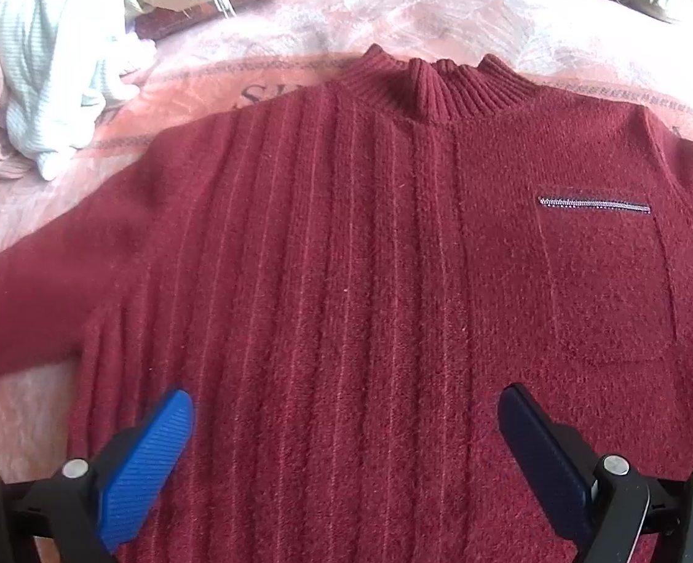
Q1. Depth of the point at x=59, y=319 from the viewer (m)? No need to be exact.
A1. It's roughly 0.21 m from the lens.

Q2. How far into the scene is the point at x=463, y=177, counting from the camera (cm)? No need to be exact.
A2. It's 22 cm away.

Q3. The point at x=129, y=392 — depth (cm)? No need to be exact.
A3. 18 cm from the camera.

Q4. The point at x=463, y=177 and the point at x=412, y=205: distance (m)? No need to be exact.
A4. Looks like 0.04 m.

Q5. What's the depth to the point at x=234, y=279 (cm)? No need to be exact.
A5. The camera is 21 cm from the point at x=234, y=279.

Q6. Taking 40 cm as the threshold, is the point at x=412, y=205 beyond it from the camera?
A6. No

